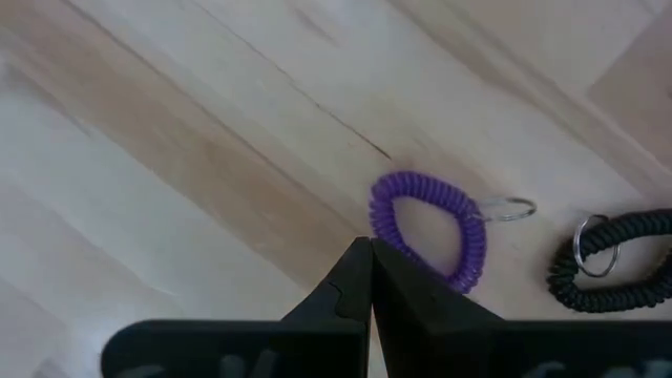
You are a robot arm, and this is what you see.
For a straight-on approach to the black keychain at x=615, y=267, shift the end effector 10.5 centimetres right and 2.3 centimetres down.
